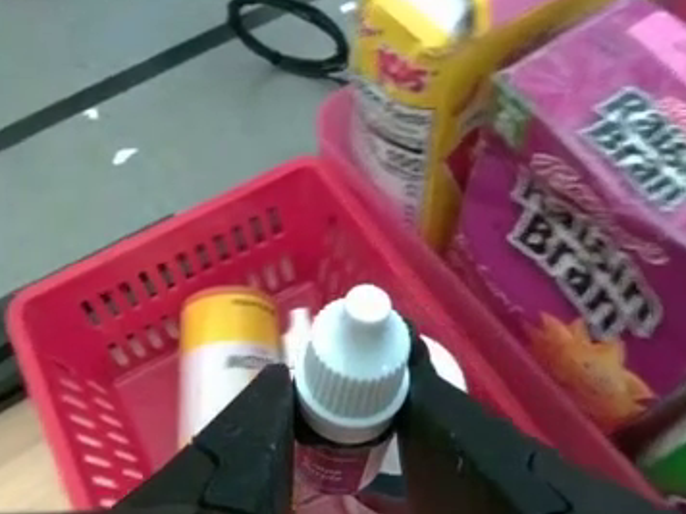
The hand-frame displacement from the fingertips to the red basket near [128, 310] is 64 millimeters to the left, 27 millimeters down and 97 millimeters forward.
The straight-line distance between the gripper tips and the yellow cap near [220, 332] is 95 millimeters.
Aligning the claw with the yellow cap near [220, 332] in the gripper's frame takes 31 millimeters to the left and 29 millimeters down.
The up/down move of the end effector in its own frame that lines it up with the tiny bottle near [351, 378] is 12 millimeters up.
